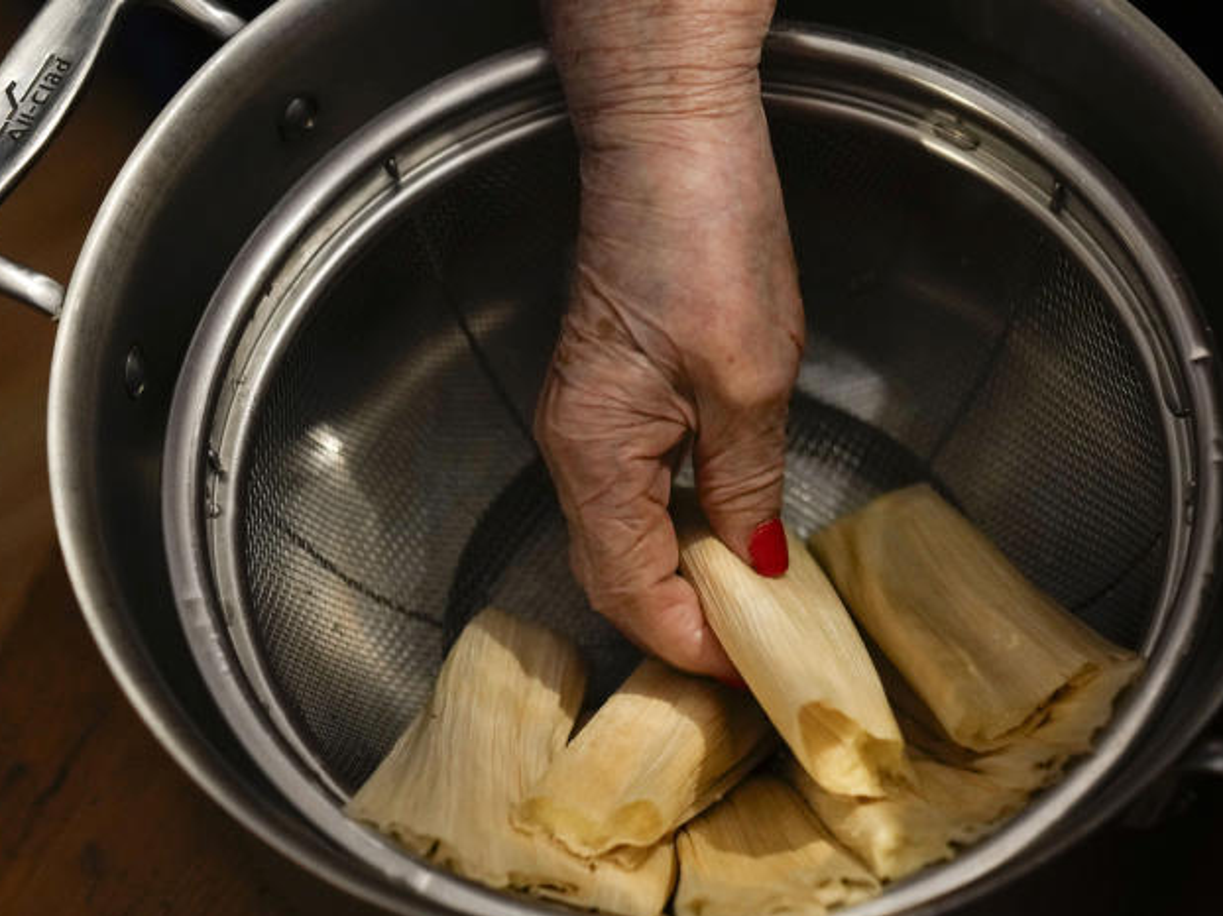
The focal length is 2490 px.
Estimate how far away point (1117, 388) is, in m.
0.713
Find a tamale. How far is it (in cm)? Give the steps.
Location: (496, 771)
Edge pixels: (441, 665), (579, 905)
Size in pixels = sqrt((579 - 441)^2 + (905 - 665)^2) = 277 px
Physical size: about 7.4 cm
Distance from the camera = focal length * physical size / size in pixels = 2490 * 7.4 / 277 = 66.5 cm
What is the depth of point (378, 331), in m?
0.733
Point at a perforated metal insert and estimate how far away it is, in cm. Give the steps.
Location: (872, 411)
Edge pixels: (242, 498), (1131, 341)
Size in pixels = sqrt((1131 - 242)^2 + (498 - 341)^2) = 903 px
Physical size: about 26.9 cm
Distance from the camera = focal length * physical size / size in pixels = 2490 * 26.9 / 903 = 74.2 cm
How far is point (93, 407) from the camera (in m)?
0.625
